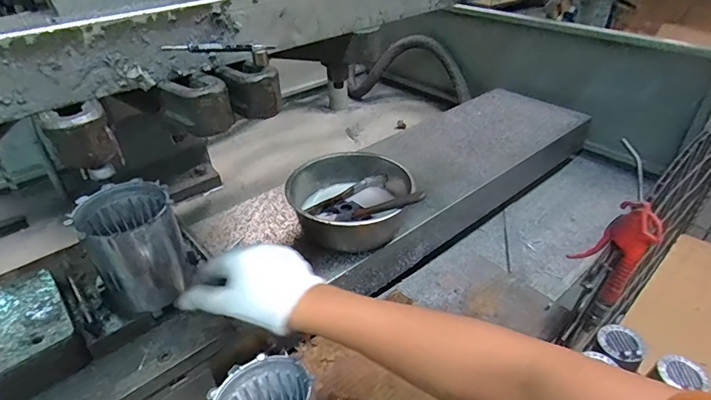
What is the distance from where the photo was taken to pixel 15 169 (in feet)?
2.961

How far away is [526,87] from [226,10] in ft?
3.255

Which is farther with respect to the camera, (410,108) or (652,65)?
(410,108)

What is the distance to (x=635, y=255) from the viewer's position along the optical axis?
526mm

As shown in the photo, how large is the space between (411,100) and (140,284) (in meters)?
1.031

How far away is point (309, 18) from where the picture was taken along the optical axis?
0.307 m

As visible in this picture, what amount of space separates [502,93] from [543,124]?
0.180 m

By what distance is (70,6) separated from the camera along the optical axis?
9.14 inches

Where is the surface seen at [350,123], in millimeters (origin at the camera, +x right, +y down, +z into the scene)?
(-14, -221, 1242)

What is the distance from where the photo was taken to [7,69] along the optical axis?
211mm

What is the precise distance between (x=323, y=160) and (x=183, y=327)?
333mm

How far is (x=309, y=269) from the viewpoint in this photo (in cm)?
46.6

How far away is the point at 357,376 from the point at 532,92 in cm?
89.0

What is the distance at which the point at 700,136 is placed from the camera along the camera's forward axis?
757mm

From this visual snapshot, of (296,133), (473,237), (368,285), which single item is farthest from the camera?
(296,133)

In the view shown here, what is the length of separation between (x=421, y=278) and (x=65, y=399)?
17.86 inches

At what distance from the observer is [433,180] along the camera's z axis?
79.0 cm

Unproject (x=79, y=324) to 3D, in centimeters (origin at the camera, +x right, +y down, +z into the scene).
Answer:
(-28.9, 13.1, 45.0)

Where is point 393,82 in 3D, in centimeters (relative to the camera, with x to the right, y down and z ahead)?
(12.1, -37.5, 137.5)

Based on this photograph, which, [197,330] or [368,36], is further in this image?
[197,330]

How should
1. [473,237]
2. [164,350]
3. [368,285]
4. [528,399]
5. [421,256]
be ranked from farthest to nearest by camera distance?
[473,237]
[421,256]
[368,285]
[164,350]
[528,399]

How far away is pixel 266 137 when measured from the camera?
3.890 ft
